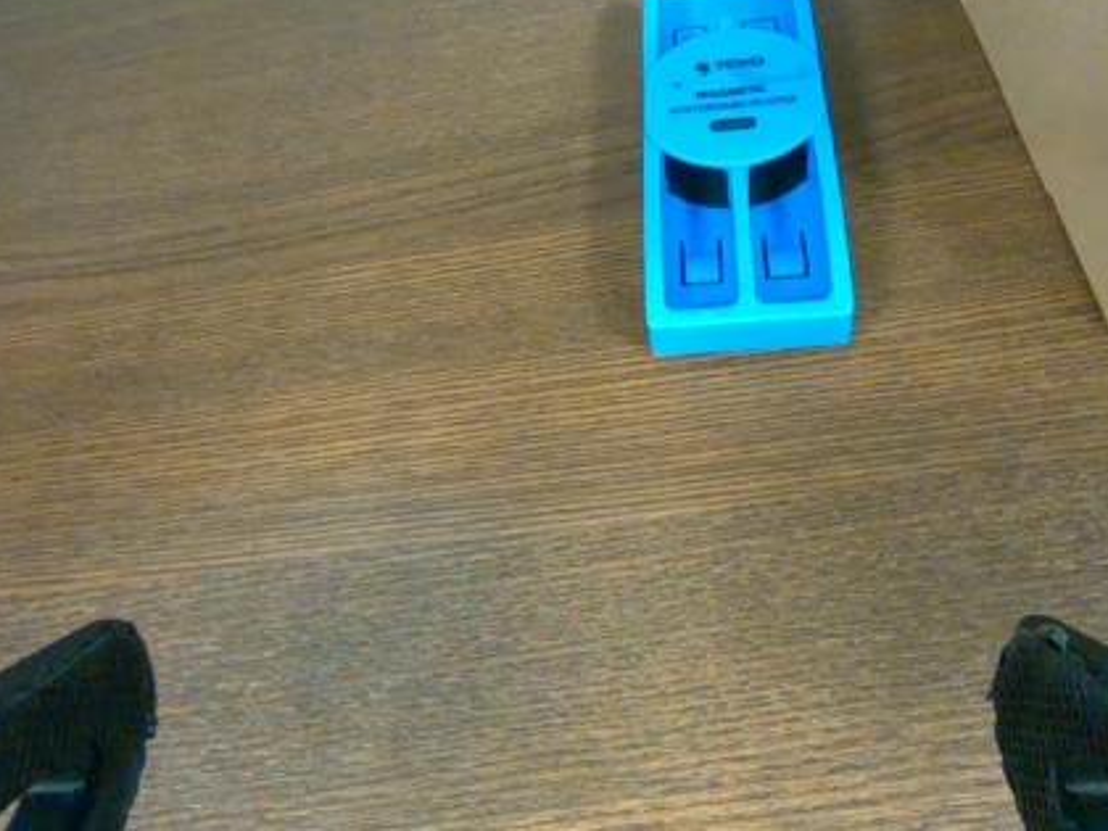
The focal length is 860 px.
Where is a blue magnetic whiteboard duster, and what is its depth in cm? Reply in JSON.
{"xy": [747, 238], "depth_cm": 22.3}
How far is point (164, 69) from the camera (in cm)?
33.7
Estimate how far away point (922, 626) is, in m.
0.189
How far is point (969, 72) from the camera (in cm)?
26.8
